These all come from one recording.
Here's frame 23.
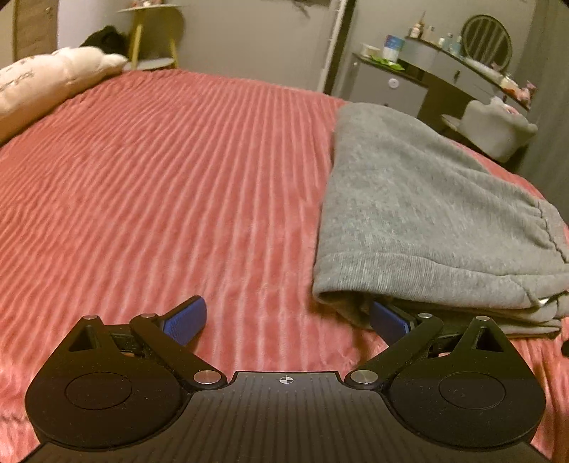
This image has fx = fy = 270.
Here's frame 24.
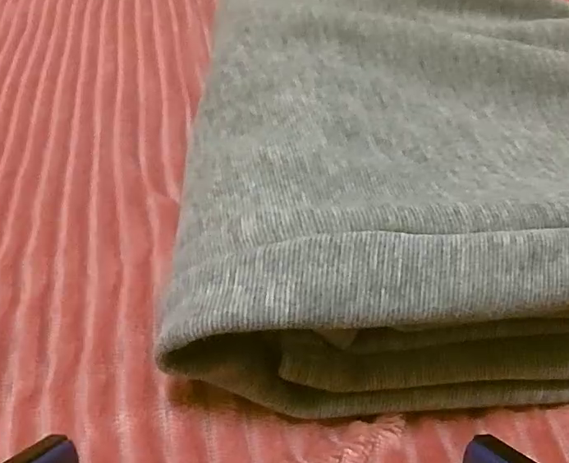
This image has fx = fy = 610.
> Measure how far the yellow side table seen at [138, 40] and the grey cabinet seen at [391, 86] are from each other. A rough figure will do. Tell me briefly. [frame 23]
~56 inches
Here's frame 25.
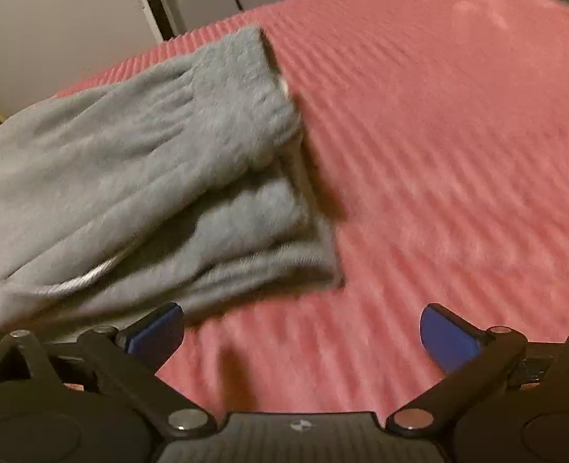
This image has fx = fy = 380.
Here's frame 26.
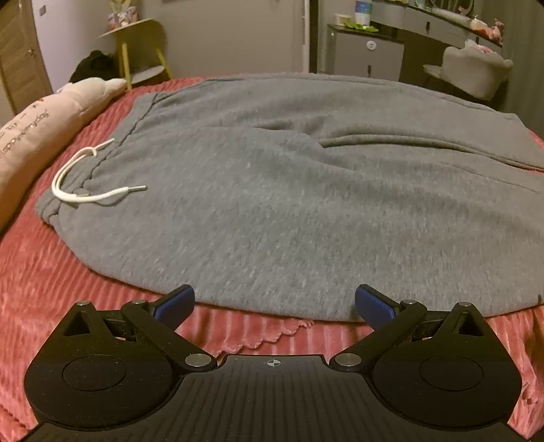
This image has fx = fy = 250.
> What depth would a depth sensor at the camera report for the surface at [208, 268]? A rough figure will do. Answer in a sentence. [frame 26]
The camera is 7 inches from the surface at [208, 268].
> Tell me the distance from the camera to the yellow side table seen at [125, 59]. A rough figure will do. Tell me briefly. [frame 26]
Somewhere near 49 inches.
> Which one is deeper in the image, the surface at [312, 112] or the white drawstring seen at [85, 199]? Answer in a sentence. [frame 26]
The more distant is the surface at [312, 112].
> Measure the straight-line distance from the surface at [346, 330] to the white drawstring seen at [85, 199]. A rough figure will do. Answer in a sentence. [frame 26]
It's about 11 inches.
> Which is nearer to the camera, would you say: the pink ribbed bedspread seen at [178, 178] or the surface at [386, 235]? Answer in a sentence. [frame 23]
I'd say the surface at [386, 235].
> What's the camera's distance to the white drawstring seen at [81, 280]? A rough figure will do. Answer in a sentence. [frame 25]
It's about 7 inches away.
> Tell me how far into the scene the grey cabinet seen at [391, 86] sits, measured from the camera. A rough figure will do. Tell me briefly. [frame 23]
Maybe 44 inches.
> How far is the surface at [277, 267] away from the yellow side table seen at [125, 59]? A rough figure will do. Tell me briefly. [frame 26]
Estimated: 74 inches.
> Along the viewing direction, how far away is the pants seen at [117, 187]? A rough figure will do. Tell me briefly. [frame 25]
Estimated at 8 inches.
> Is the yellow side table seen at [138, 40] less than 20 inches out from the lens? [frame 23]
No.
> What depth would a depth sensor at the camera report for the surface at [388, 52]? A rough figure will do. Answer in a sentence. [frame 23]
It's 48 inches away.
